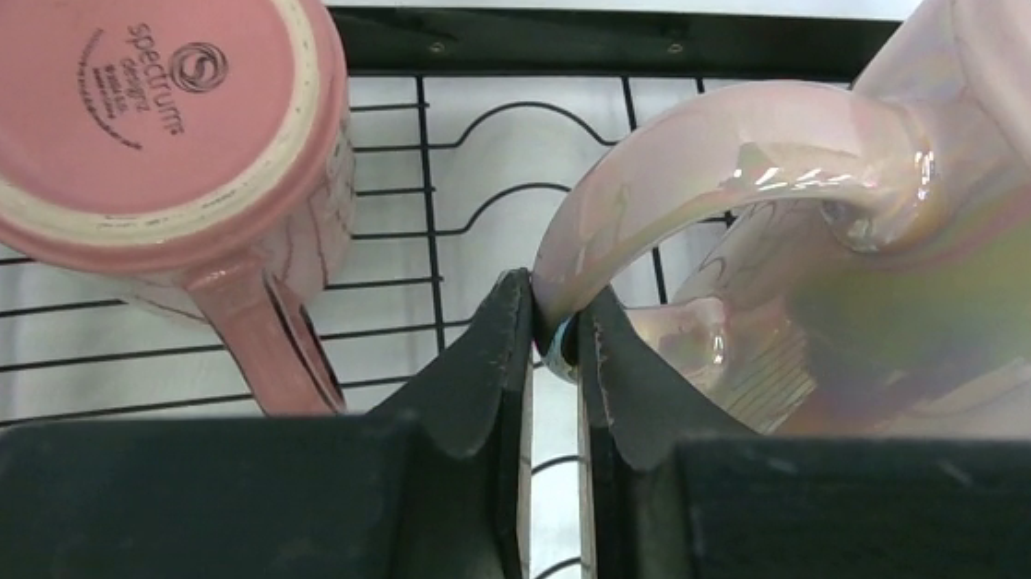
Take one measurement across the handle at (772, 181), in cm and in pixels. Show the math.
Real span ≈ 6.3 cm
Edge pixels: (534, 275), (918, 124)
Span in pixels = √((918 − 534)² + (275 − 124)²) = 413 px
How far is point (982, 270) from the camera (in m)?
0.10
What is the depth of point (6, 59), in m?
0.15
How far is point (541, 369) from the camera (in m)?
0.28
